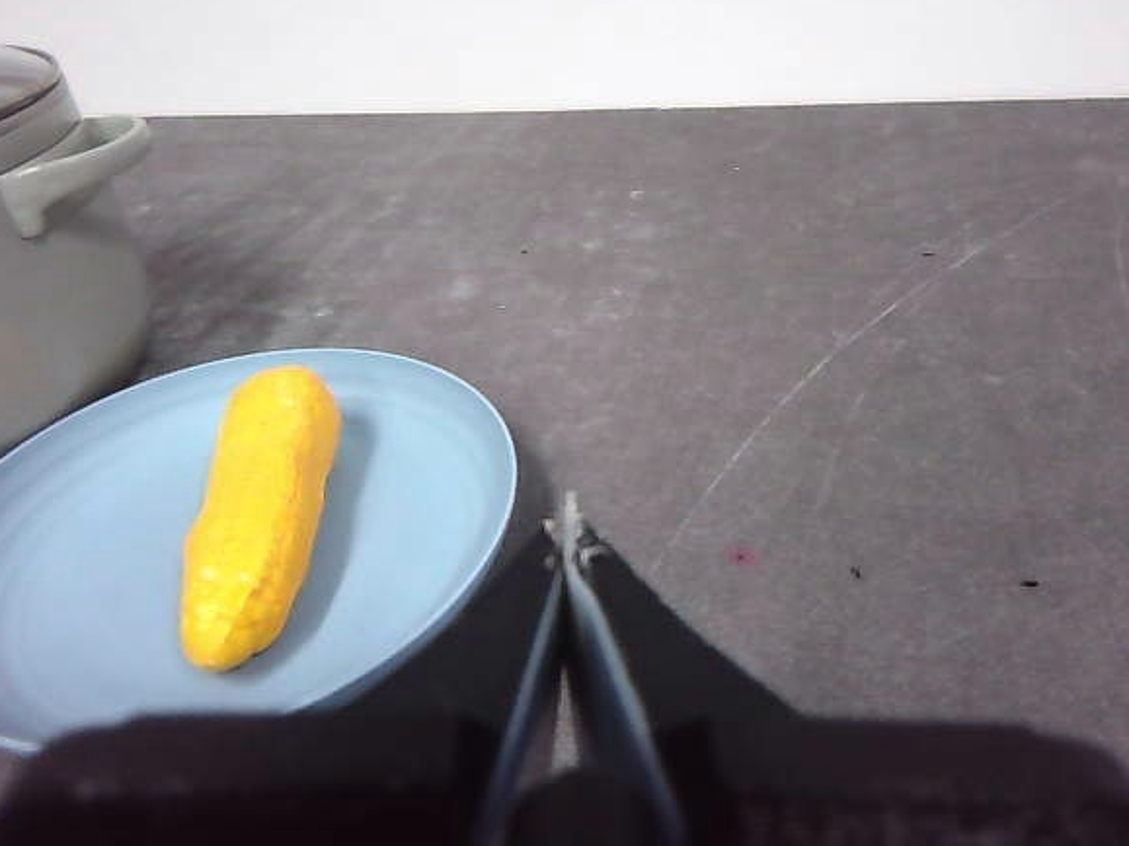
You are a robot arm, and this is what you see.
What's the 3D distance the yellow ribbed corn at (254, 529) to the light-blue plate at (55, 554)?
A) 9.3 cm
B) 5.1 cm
A
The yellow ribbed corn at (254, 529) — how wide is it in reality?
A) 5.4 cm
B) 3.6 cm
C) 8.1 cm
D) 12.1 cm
B
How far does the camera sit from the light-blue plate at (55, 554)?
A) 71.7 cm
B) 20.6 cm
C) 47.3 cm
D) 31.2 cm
D
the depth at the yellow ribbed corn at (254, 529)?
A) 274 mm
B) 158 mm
A
